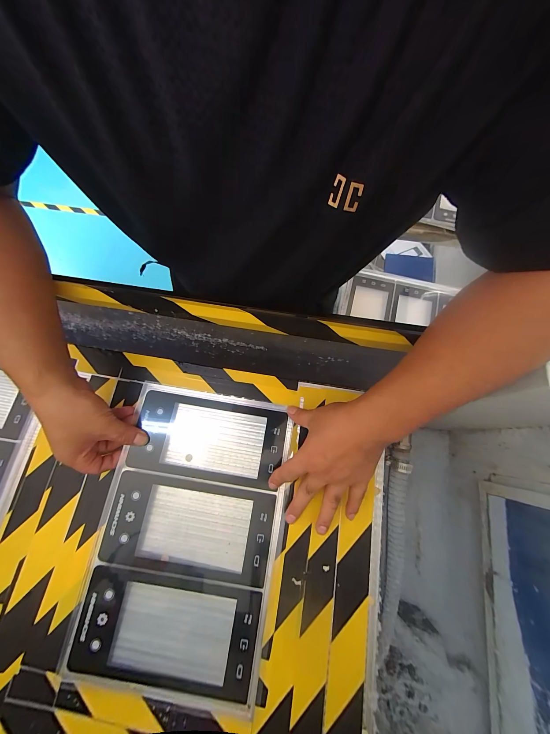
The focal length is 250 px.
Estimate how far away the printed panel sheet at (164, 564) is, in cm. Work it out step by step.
Edge pixels: (205, 393), (155, 689)
Physical span ≈ 37.7 cm
Span in pixels = √((205 - 155)² + (689 - 393)²) = 300 px
Distance = focal length × physical span / span in pixels = 250 × 37.7 / 300 = 31.4 cm
